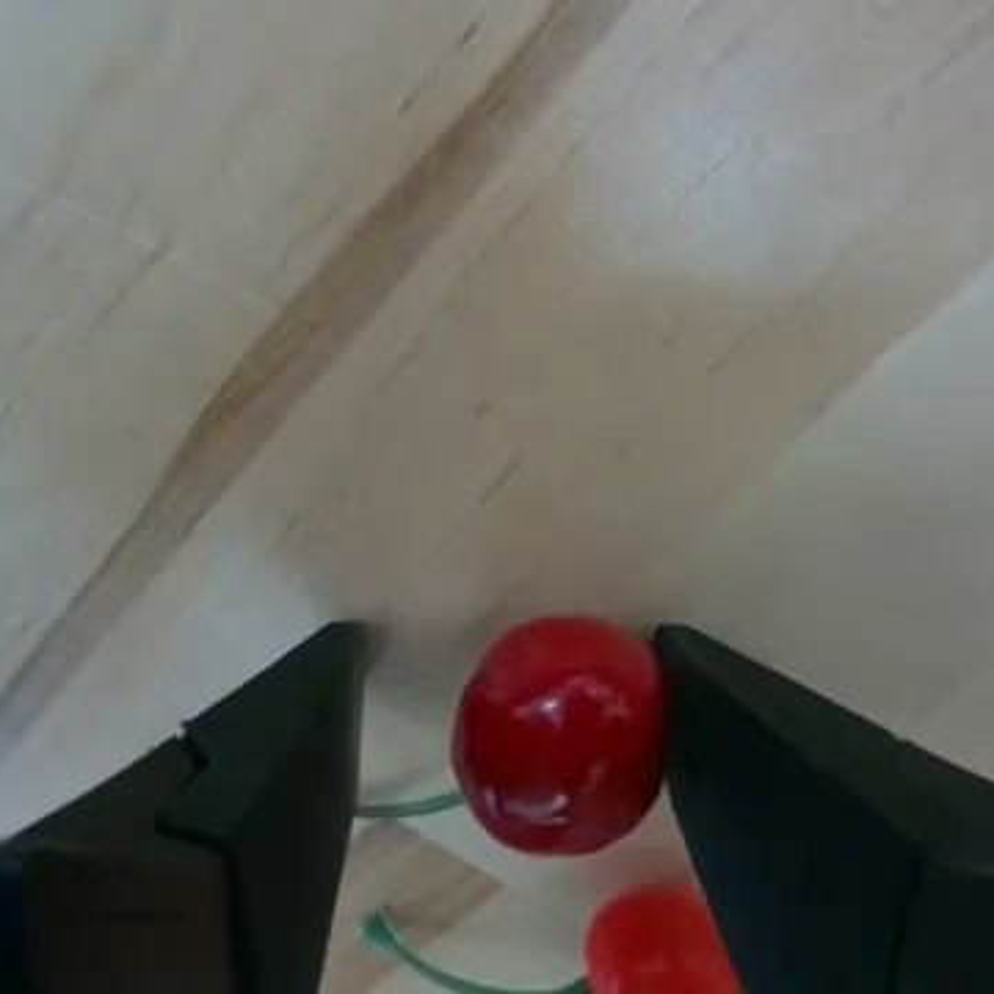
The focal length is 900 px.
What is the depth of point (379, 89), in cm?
8.3
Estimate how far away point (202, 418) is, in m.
0.097
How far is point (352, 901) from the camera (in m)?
0.129
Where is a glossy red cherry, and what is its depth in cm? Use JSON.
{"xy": [564, 733], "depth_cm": 9.1}
